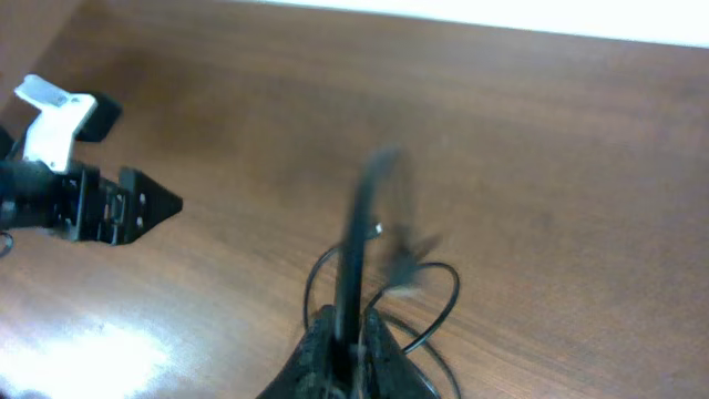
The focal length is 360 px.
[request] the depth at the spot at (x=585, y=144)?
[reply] 419 millimeters.
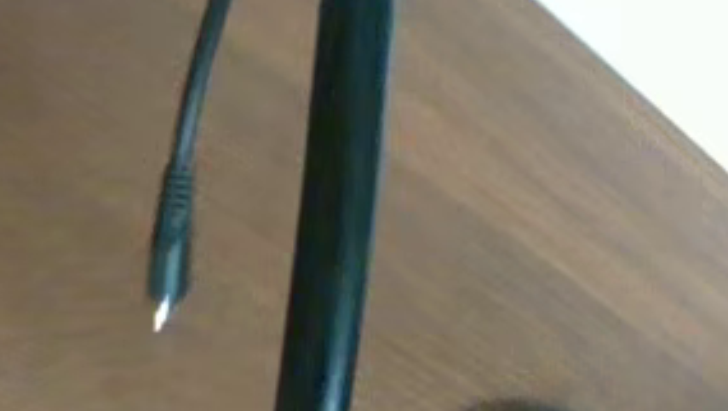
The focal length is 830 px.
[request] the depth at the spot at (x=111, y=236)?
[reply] 314 millimeters.
